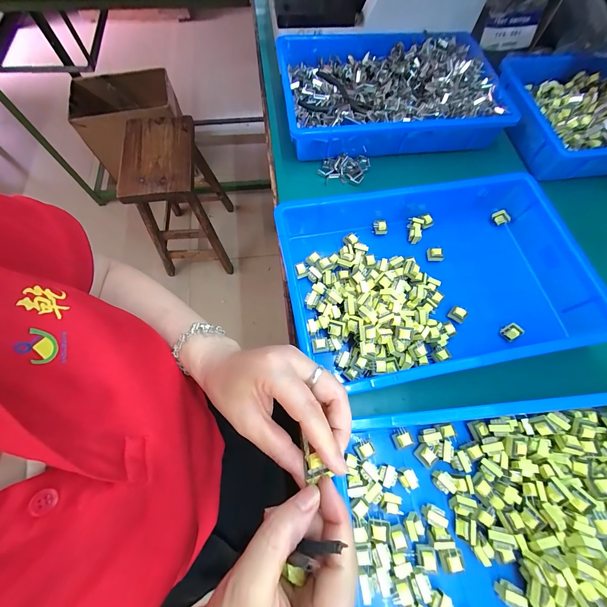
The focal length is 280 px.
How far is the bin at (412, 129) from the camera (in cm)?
49.1
